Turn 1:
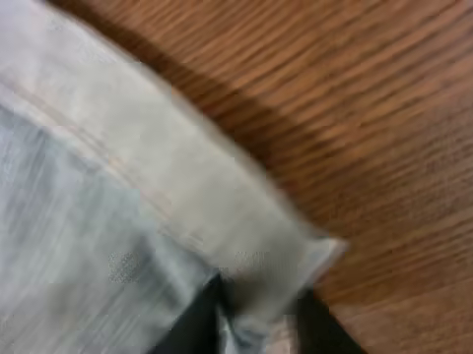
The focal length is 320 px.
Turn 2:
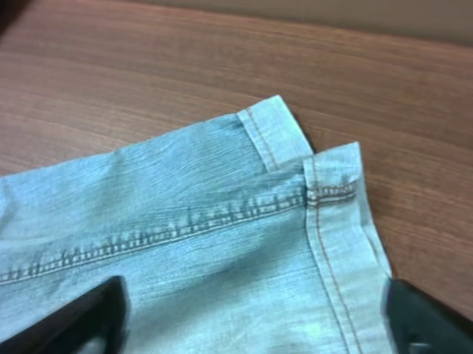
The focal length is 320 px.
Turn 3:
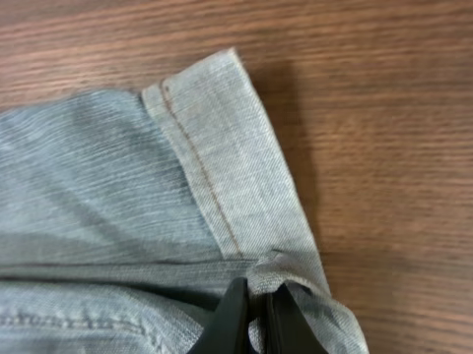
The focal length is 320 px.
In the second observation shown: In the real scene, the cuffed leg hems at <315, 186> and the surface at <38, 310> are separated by 20 centimetres, point to point.
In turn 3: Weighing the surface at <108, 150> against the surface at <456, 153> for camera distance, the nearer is the surface at <456, 153>.
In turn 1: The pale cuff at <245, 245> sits 9 centimetres from the camera.
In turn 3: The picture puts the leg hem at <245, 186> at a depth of 12 centimetres.
